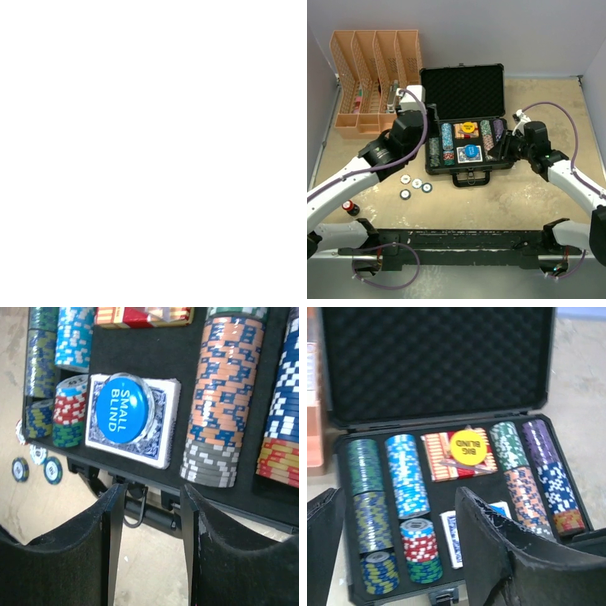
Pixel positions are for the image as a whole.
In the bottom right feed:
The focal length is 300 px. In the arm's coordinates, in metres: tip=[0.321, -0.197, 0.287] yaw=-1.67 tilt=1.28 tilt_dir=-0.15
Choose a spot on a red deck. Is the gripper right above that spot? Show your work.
Red deck: pixel (438, 459)
Going straight down, the gripper lands at: (374, 544)
Gap right in the picture ≈ 0.077 m
Gap up in the picture ≈ 0.110 m
Picture right, in the arm's axes = (cos(yaw), sin(yaw)) = (cos(-1.67), sin(-1.67)) = (-0.099, -0.995)
Picture up, in the arm's axes = (-sin(yaw), cos(yaw)) = (0.995, -0.099)
Move = gap right × picture right + gap up × picture up = 0.077 × (-0.099, -0.995) + 0.110 × (0.995, -0.099) = (0.102, -0.088) m
Target = tip + move = (0.321, -0.197) + (0.102, -0.088) = (0.423, -0.285) m
Length of the move = √(0.102² + (-0.088)²) = 0.135 m
Lined up (within 0.02 m)? 0.135 ≥ 0.02, so no
